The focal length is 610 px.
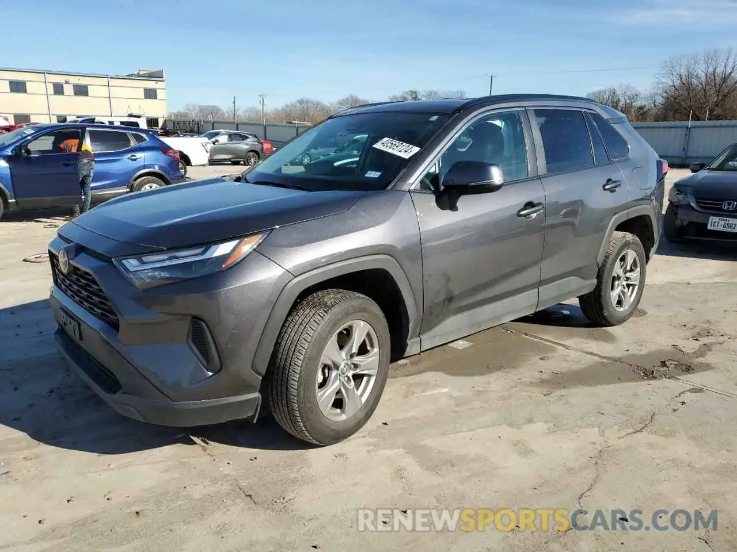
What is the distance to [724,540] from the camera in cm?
259

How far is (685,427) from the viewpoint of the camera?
355 centimetres

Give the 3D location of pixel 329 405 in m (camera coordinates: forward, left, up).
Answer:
(3.15, 0.20, -0.67)

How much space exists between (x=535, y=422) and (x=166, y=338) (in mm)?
2154

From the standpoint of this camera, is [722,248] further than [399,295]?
Yes

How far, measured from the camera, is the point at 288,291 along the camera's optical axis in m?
2.87

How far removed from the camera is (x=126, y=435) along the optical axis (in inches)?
132

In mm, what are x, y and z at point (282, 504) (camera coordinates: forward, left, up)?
(2789, 393, -1045)

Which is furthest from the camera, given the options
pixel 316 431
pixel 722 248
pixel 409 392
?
pixel 722 248

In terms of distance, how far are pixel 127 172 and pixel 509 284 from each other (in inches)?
341

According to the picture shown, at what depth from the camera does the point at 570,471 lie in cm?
308

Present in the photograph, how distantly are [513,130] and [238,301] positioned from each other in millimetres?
2422

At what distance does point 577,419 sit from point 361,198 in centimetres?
184

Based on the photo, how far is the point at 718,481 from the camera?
9.88ft

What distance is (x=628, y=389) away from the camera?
4.07 meters

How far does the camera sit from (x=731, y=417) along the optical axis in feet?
12.1

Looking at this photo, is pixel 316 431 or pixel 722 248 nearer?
pixel 316 431

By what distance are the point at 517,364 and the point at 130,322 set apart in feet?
9.18

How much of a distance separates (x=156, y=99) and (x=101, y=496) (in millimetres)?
77891

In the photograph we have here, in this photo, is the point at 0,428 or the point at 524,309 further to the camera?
the point at 524,309

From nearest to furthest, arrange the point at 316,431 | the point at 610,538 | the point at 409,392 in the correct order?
the point at 610,538
the point at 316,431
the point at 409,392

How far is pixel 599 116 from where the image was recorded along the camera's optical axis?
5.05 metres

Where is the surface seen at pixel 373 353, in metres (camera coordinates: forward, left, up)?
(3.30, -0.03, -0.42)
